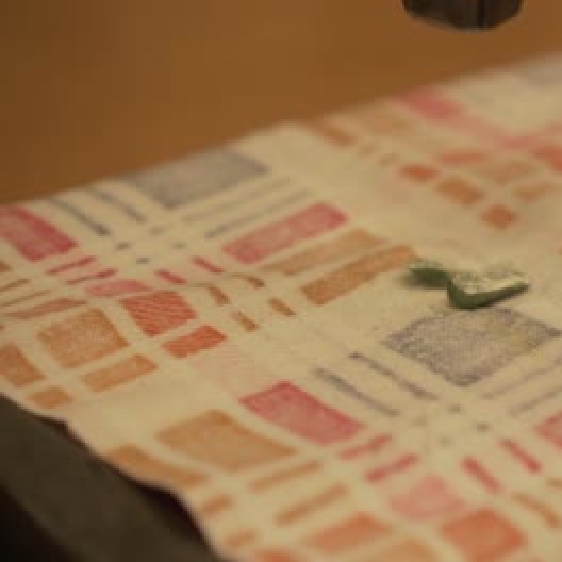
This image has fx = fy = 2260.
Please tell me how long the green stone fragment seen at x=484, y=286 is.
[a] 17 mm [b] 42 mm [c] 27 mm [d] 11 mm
c
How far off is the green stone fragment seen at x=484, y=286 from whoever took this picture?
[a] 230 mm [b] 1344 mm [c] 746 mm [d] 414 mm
c
